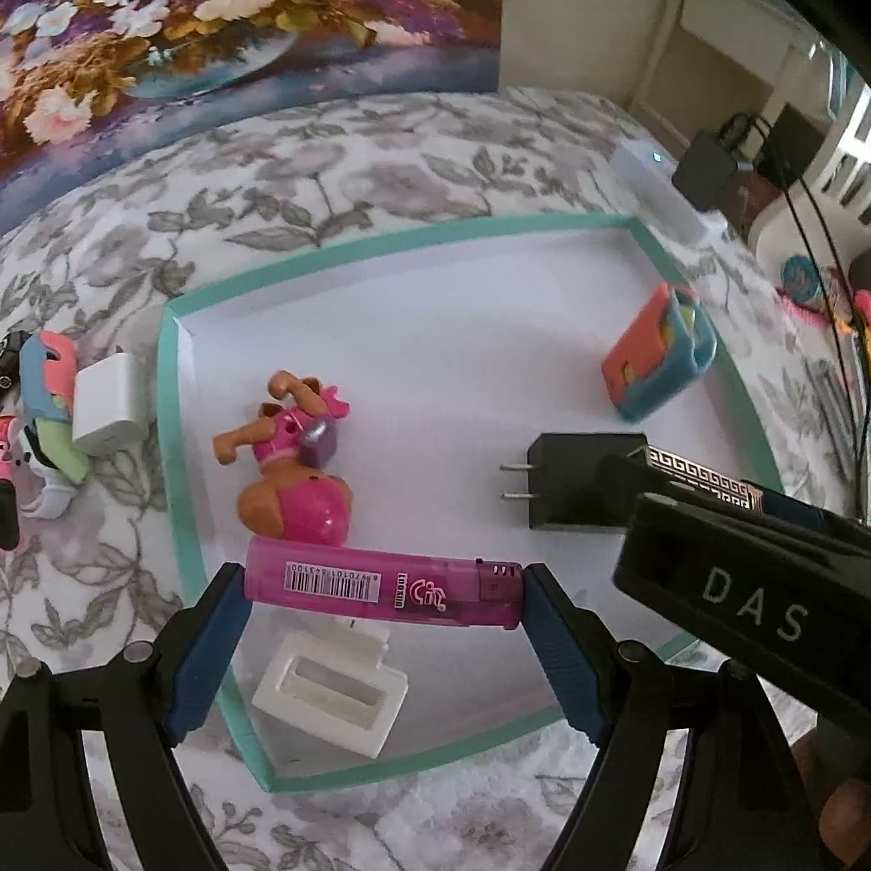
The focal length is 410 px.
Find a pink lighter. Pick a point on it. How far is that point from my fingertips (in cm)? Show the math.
Where the fingertips would meet: pixel (380, 567), depth ≈ 13.1 cm
Pink lighter: pixel (382, 590), depth ≈ 10.7 cm
Ahead = object depth - fingertip depth = 10.7 - 13.1 = -2.4 cm
Right of the fingertips ≈ 0.1 cm
Down from the fingertips ≈ 0.0 cm
Distance = sqrt(ahead^2 + right^2 + down^2) = sqrt((-2.4)^2 + 0.1^2 + 0.0^2) = 2.4 cm
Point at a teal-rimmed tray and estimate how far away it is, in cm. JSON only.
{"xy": [169, 374], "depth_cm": 17.3}
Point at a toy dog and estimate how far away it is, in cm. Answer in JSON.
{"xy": [291, 463], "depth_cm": 15.8}
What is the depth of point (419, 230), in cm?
18.7
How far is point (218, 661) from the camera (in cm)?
8.4
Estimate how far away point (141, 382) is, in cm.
19.0
